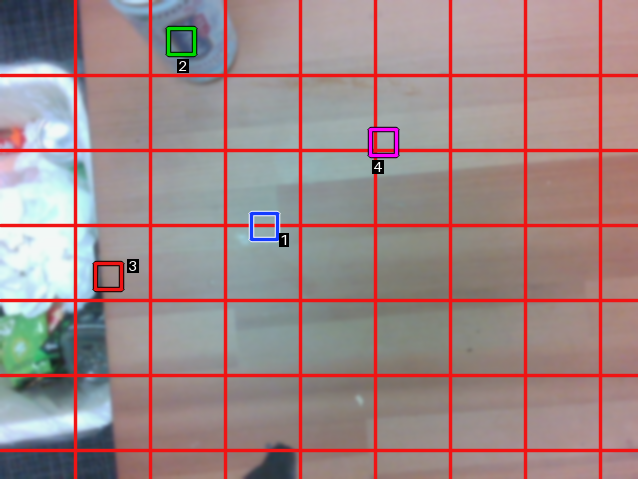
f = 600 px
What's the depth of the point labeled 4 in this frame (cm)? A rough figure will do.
43
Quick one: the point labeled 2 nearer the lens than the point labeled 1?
yes
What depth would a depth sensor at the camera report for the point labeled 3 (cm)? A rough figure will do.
44
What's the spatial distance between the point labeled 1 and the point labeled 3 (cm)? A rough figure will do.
12
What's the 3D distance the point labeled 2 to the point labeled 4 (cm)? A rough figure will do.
16
